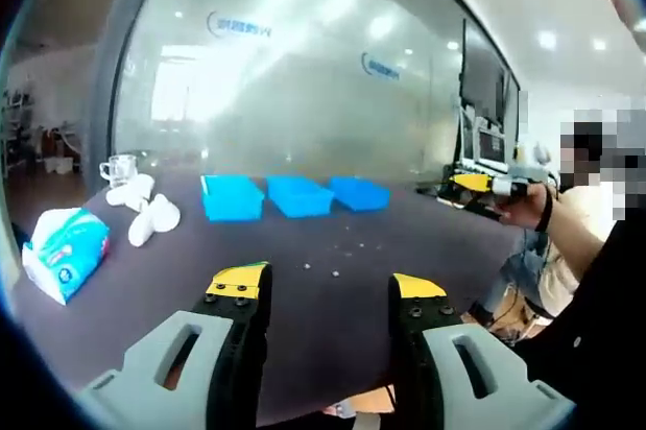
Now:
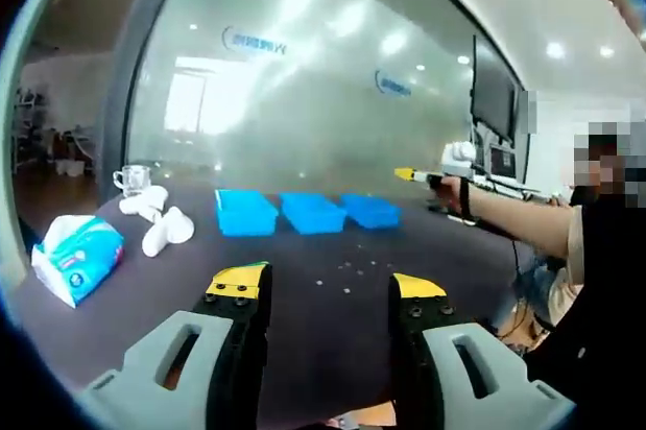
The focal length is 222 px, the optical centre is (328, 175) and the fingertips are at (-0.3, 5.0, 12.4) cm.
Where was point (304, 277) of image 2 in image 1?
[291, 261]
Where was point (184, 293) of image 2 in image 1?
[173, 284]
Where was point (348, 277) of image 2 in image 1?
[336, 259]
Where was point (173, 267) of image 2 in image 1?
[161, 257]
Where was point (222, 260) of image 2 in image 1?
[210, 247]
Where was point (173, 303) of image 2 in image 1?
[164, 294]
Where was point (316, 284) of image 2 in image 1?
[304, 268]
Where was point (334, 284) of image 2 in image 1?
[322, 267]
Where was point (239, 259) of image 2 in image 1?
[228, 247]
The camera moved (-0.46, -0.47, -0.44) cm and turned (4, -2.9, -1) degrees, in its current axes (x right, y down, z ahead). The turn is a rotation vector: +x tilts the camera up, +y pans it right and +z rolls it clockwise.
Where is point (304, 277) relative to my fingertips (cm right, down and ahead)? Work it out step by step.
In image 1: (291, 261)
Lens distortion: small
With the camera's turn undone = (291, 261) rotated by (-4, 2.9, 1) degrees = (300, 278)
Disparity in x = 300 - 304 = -4 px, too small to triangulate
Depth by eye ~ 31.0 cm
Right of the camera ~ -3.7 cm
Down from the camera ~ 15.4 cm
From the fingertips = (right, down, depth) - fingertips = (-3.7, 15.4, 31.0) - (-0.3, 5.0, 12.4) = (-3.4, 10.4, 18.6) cm
Between the fingers? no
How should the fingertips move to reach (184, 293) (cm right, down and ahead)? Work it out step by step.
In image 1: (173, 284)
Lens distortion: too large to triangulate
Depth by eye ~ 20.1 cm
Right of the camera ~ -17.8 cm
Down from the camera ~ 14.6 cm
From the fingertips = (right, down, depth) - fingertips = (-17.8, 14.6, 20.1) - (-0.3, 5.0, 12.4) = (-17.5, 9.6, 7.7) cm
Between the fingers? no
